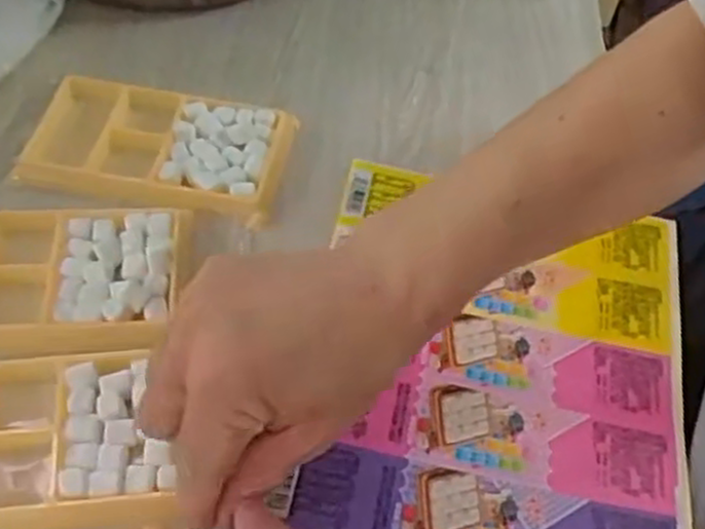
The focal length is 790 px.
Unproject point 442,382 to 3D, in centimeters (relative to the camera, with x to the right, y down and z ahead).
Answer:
(4.1, 5.3, 35.8)

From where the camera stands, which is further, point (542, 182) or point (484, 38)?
point (484, 38)

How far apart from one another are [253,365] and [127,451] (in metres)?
0.10

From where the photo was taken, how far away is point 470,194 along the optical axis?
12.50 inches

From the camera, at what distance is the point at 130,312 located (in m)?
0.36

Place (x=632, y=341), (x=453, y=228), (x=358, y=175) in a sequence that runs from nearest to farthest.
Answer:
(x=453, y=228), (x=632, y=341), (x=358, y=175)

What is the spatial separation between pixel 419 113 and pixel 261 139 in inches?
3.90

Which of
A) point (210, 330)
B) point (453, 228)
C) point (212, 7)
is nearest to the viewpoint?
point (210, 330)

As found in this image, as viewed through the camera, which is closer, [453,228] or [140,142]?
[453,228]

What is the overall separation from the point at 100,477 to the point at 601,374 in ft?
0.74

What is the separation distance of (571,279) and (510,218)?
104 mm

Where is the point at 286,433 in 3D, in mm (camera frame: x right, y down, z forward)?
(-24, 62, 290)

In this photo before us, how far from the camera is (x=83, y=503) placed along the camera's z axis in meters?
0.31

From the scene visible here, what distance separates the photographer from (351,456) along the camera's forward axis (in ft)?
1.09

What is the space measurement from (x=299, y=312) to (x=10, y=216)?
0.649 ft

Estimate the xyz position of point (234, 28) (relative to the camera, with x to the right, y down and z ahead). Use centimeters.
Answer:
(-7.3, -14.7, 49.3)

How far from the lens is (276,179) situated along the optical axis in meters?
0.42

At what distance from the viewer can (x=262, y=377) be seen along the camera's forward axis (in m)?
0.27

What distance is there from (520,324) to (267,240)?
0.13 meters

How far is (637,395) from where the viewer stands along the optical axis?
1.194 ft

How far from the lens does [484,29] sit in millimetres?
523

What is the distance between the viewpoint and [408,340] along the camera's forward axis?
289 mm
